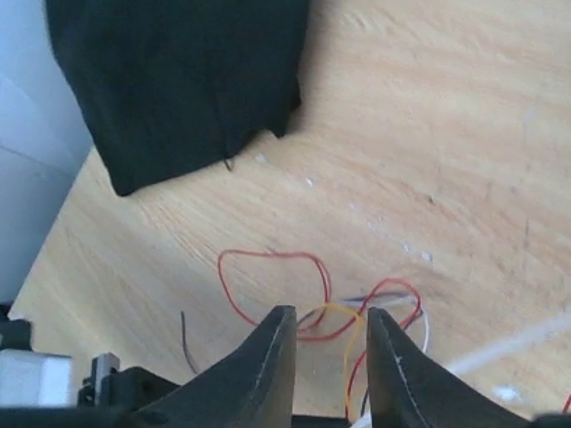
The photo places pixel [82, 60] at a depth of 0.555 meters.
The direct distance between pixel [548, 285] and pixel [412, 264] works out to 0.094 meters.
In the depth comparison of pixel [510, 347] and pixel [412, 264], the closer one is pixel [510, 347].
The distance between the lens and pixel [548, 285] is 0.315 meters.
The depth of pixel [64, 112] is 0.739 meters.
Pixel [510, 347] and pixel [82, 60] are 0.464 meters apart.
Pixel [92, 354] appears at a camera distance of 0.583 meters.
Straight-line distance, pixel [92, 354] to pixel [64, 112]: 0.325 meters.
